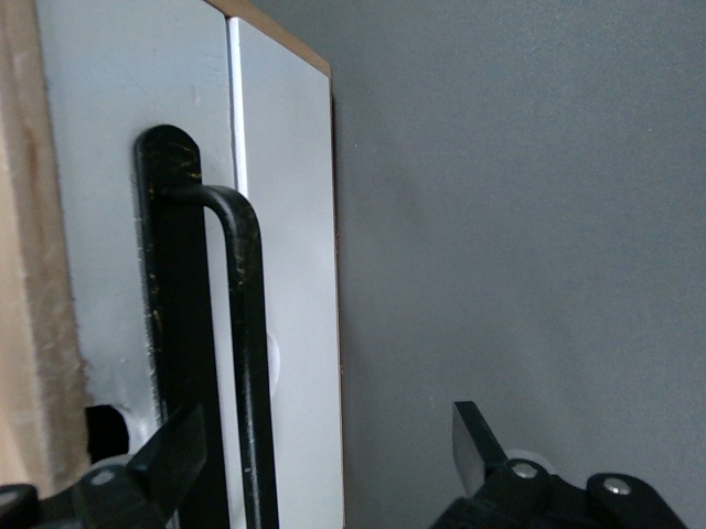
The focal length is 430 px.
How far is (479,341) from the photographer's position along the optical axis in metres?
0.282

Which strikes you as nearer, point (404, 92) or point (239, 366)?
point (239, 366)

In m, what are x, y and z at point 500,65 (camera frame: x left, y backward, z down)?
(-0.087, -0.255, -0.123)

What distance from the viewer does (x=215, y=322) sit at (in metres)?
0.175

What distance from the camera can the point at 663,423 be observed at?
0.252m

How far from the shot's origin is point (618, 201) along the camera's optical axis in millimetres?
245

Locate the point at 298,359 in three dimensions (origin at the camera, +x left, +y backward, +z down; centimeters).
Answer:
(3.2, -23.7, 5.0)

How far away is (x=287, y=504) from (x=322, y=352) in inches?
3.44

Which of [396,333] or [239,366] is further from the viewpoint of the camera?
[396,333]

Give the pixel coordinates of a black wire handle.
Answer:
(248, 332)

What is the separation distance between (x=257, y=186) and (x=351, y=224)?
4.30 inches

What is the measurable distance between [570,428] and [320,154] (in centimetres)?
23.4

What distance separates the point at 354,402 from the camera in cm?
31.7

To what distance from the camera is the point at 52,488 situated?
11.6 cm

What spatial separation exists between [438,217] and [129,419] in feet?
0.680

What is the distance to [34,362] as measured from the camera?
0.362 ft

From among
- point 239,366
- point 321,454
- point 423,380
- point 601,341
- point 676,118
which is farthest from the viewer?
point 423,380

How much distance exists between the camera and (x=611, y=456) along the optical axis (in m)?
0.265
